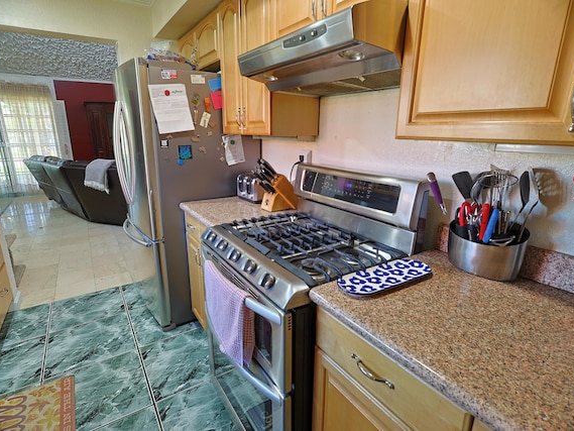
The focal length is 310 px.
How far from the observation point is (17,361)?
184 cm

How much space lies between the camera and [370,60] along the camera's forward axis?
1069 mm

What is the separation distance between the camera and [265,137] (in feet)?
7.40

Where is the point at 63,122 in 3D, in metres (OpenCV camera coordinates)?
(-5.02, -2.08, 6.89)

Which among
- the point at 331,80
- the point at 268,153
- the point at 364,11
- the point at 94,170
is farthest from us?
the point at 94,170

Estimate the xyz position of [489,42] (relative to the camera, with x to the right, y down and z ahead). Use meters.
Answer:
(0.50, -0.43, 0.78)

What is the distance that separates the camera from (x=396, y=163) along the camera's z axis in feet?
4.69

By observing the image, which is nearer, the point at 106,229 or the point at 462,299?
the point at 462,299

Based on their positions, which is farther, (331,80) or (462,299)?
(331,80)

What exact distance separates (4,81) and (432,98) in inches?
328

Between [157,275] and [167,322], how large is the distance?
352mm

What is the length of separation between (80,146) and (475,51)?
8321 mm

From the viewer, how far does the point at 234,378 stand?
138 centimetres

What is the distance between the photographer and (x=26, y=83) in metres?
6.35

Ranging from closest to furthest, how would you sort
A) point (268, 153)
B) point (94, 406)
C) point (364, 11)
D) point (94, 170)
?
point (364, 11) → point (94, 406) → point (268, 153) → point (94, 170)

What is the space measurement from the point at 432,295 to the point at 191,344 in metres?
1.64

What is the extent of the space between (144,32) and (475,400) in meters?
3.35

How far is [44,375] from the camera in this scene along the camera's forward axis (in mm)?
1735

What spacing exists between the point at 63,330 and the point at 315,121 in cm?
219

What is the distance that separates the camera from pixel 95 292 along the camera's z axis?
264cm

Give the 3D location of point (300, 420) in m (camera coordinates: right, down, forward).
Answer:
(0.04, 0.70, 1.07)

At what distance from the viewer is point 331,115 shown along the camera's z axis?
1.73 m

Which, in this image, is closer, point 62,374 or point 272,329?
point 272,329
